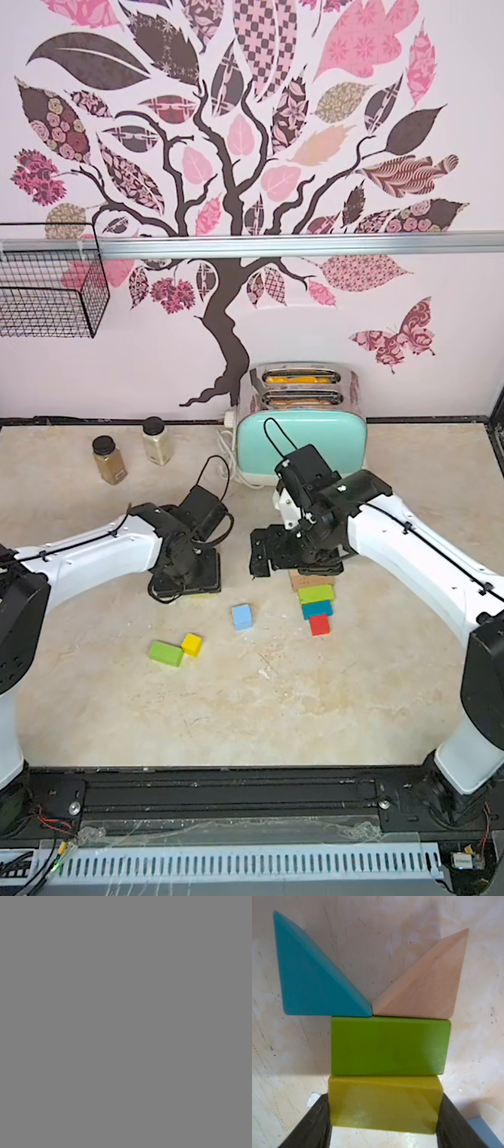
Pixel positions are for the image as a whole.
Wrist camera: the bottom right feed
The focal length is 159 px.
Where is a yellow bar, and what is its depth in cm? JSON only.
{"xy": [384, 1090], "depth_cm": 7.8}
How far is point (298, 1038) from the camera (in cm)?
10.3
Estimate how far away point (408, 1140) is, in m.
0.133
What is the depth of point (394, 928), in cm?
9.4
